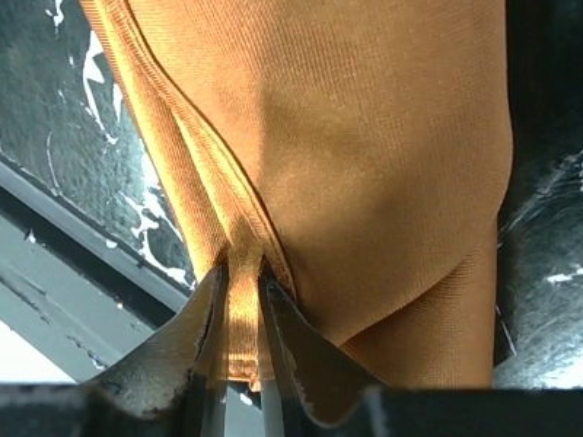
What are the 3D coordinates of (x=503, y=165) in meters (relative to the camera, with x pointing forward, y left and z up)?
(0.096, -0.035, 0.009)

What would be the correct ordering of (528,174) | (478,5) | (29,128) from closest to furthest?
(478,5)
(528,174)
(29,128)

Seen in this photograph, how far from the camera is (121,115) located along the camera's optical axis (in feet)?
0.500

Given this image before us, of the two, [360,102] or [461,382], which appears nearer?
[360,102]

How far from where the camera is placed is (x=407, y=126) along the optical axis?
91 millimetres

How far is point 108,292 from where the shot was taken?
8.98 inches

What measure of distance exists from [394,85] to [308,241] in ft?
0.119

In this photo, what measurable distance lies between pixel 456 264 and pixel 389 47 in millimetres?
41

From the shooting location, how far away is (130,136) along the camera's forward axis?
0.510ft

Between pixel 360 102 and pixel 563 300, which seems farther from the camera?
pixel 563 300

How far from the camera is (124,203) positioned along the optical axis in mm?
180

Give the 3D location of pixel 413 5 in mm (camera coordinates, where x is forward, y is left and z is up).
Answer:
(81, -17, 30)

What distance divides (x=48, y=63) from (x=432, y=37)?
0.116 m

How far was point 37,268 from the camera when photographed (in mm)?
250

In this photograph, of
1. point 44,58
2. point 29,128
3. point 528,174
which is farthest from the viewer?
point 29,128

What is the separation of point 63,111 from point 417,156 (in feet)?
0.383

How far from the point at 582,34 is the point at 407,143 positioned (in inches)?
1.12

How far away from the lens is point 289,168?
105 mm

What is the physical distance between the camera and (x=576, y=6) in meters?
0.083

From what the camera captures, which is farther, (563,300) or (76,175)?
(76,175)

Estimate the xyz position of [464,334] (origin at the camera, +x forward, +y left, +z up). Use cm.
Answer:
(11.2, -3.3, -2.2)

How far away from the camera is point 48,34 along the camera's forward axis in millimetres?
147

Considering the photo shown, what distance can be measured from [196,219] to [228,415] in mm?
133
